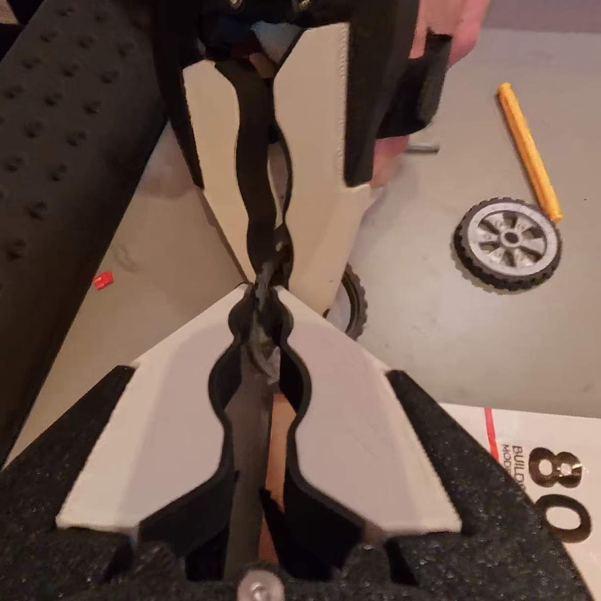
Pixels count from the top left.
The camera is separated from the desk at 567,162 by 228 millimeters.
The spot at pixel 250,84 is at a depth of 144 millimeters.
Relative to the camera, the spot at pixel 424,541 sits at a depth of 61 millimeters.
Going straight from the spot at pixel 154,526 to the spot at pixel 416,440 covers 49 millimeters.
